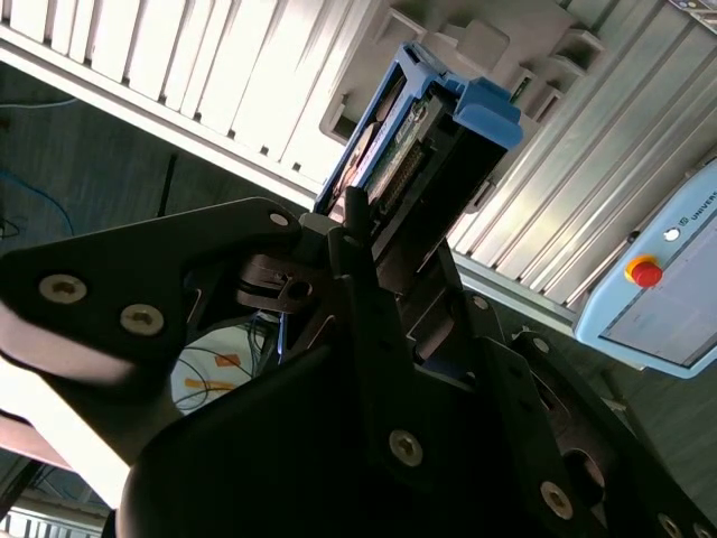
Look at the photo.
Of the teach pendant @ (661, 280) and the spot at pixel (139, 172), nearest the camera position is the teach pendant @ (661, 280).
Comparing the disk @ (433, 140) and the spot at pixel (384, 172), the more distant object is the spot at pixel (384, 172).
Of the spot at pixel (354, 108) and the spot at pixel (257, 262), nearest the camera position is the spot at pixel (257, 262).
